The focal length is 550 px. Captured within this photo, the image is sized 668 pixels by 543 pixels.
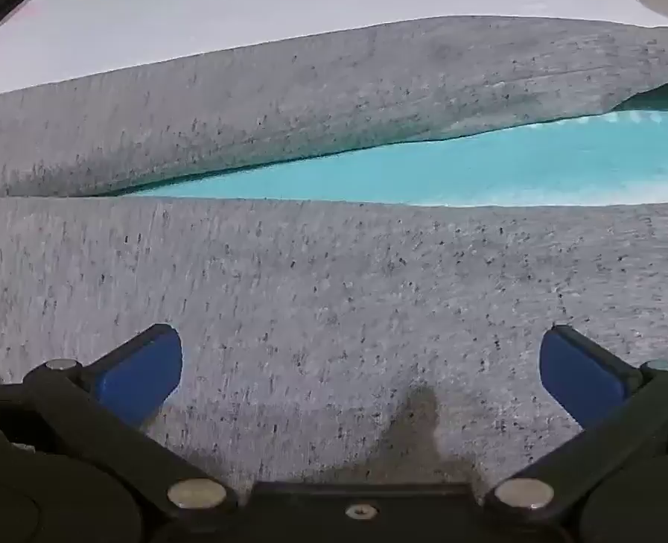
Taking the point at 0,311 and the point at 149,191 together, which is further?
the point at 149,191

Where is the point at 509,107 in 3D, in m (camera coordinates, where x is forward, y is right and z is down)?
(0.263, 0.090, -0.083)

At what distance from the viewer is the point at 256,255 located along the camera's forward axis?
0.23 meters

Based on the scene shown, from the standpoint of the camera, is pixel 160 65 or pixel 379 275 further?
pixel 160 65

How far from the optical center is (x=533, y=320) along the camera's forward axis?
208 mm

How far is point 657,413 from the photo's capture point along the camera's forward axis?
0.234 feet

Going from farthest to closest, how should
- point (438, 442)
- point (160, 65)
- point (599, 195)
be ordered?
1. point (160, 65)
2. point (599, 195)
3. point (438, 442)

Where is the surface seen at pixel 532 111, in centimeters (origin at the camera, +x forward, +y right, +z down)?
(26.5, 10.3, -8.2)

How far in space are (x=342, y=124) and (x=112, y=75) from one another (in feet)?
0.67

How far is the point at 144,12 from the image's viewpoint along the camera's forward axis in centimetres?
46.4

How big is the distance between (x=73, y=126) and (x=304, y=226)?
0.20 meters

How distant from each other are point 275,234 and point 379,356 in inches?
2.75

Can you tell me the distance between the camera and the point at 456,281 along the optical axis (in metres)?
0.22

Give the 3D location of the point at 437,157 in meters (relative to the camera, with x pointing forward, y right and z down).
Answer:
(0.269, 0.052, -0.057)

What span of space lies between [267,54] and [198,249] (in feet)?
0.57

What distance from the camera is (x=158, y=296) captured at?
0.730 ft

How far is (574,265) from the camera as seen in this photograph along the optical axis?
218mm

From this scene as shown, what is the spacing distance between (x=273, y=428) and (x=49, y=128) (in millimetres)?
270

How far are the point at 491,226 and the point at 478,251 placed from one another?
1.4cm

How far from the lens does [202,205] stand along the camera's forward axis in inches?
9.68

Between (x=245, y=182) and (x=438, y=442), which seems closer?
(x=438, y=442)

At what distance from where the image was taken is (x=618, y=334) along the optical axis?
0.670 ft

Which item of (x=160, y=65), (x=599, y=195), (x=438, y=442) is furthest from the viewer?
(x=160, y=65)
